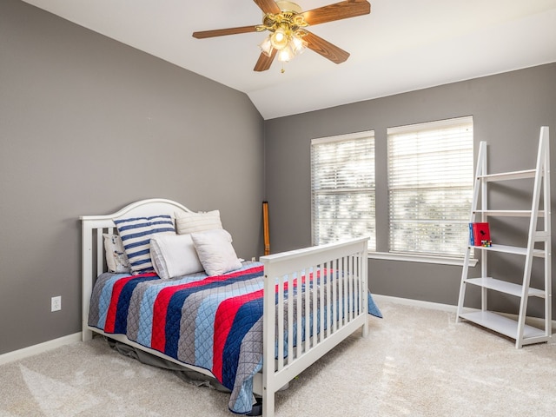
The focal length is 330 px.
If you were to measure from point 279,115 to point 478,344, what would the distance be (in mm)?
3356

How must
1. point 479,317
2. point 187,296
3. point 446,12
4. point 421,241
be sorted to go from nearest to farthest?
point 187,296
point 446,12
point 479,317
point 421,241

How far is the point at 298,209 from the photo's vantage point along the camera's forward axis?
4.39 m

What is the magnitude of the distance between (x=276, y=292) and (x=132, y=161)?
1.95 metres

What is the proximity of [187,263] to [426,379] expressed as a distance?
6.04ft

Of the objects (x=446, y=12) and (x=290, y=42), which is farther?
(x=446, y=12)

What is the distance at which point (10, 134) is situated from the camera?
7.68ft

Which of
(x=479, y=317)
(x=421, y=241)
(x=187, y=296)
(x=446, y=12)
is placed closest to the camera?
(x=187, y=296)

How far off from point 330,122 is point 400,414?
321 centimetres

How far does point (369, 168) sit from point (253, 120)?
1.67 meters

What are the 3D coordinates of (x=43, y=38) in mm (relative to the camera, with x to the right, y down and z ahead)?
(-1756, -1269, 2502)

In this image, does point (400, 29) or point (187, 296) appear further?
point (400, 29)

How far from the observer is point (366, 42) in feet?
9.71

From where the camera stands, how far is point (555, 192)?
113 inches

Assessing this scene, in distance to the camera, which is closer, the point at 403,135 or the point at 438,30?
the point at 438,30

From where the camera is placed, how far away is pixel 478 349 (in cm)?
248

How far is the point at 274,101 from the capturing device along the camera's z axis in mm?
4262

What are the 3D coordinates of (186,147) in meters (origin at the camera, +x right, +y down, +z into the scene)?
(-0.98, -0.66, 3.59)

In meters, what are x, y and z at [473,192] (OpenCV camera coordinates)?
(1.81, -0.15, 3.10)

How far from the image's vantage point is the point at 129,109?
3076 millimetres

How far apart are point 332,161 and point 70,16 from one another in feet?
9.55

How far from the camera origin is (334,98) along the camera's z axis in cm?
395

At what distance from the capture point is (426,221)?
3537mm
